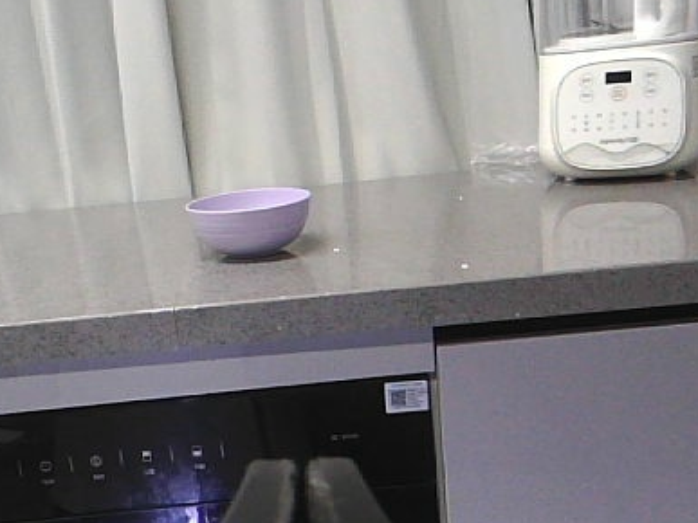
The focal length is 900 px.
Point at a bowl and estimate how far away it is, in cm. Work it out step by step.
Location: (247, 220)
Endpoints: (194, 231), (307, 217)
Size in the image = sqrt((307 - 194)**2 + (231 - 217)**2) = 114 px
Actual size ~ 11.9 cm
Distance = focal length * actual size / size in the image = 900 * 11.9 / 114 = 93.9 cm
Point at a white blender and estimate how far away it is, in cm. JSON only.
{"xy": [621, 60], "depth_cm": 110.9}
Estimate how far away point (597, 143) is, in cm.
113.9
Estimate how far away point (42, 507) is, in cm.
84.8
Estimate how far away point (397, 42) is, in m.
1.324
